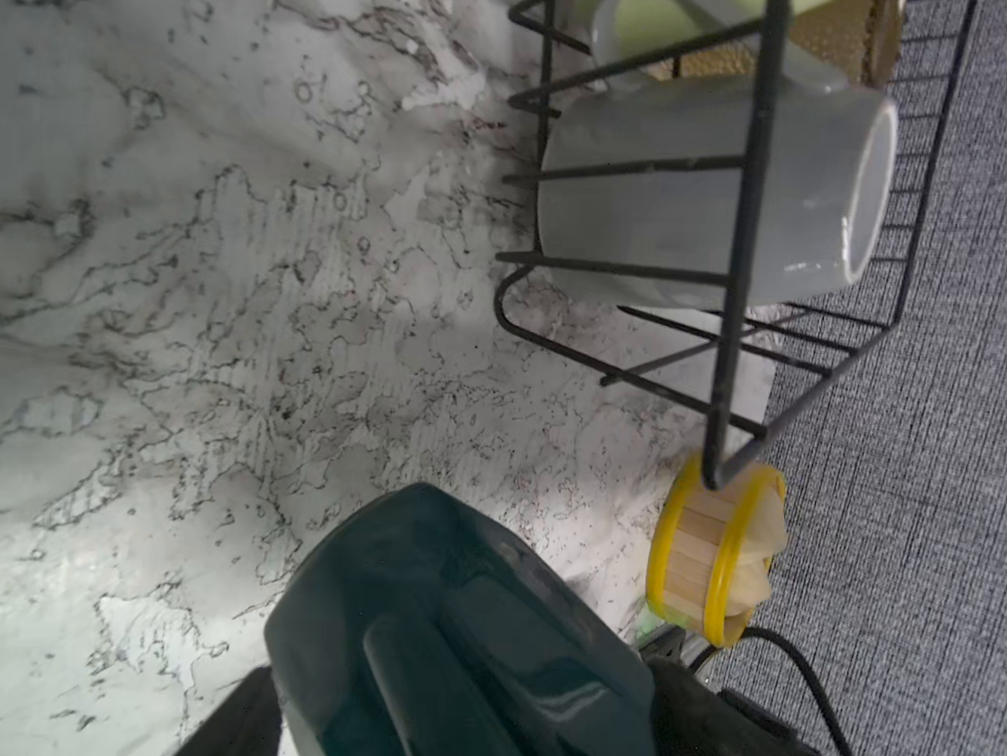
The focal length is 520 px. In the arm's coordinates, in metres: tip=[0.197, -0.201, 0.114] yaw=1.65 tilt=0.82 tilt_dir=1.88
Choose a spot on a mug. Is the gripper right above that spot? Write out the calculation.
Mug: at (657, 218)
Going straight down, the gripper lands at: (210, 501)
Gap right in the image ≈ 0.130 m
Gap up in the image ≈ 0.080 m
Image right, in the arm's axes = (cos(yaw), sin(yaw)) = (cos(1.65), sin(1.65)) = (-0.079, 0.997)
Image up, in the arm's axes = (-sin(yaw), cos(yaw)) = (-0.997, -0.079)
Move = gap right * image right + gap up * image up = 0.130 * (-0.079, 0.997) + 0.080 * (-0.997, -0.079) = (-0.090, 0.123) m
Target = tip + move = (0.197, -0.201) + (-0.090, 0.123) = (0.107, -0.078) m
Length of the move = sqrt((-0.090)^2 + 0.123^2) = 0.152 m
Lined up (within 0.02 m)? 0.152 >= 0.02, so no
